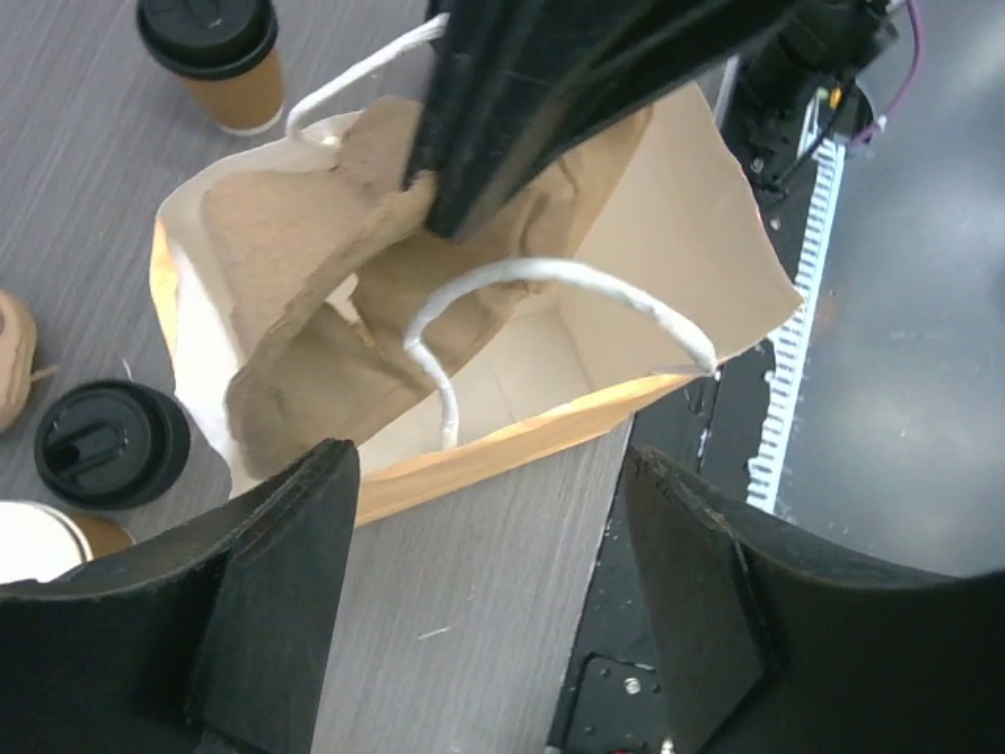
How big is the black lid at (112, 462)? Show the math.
Physical size ≈ 8.5 cm
Endpoints: (112, 380), (112, 508)
Apparent size = 508 - 380 = 128 px
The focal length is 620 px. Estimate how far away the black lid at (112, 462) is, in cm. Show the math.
Depth = focal length · physical size / apparent size = 620 · 8.5 / 128 = 41.2 cm
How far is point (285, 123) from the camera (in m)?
0.503
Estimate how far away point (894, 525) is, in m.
0.498
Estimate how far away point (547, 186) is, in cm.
13.7
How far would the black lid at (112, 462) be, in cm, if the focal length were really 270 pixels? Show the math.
Depth = focal length · physical size / apparent size = 270 · 8.5 / 128 = 17.9 cm
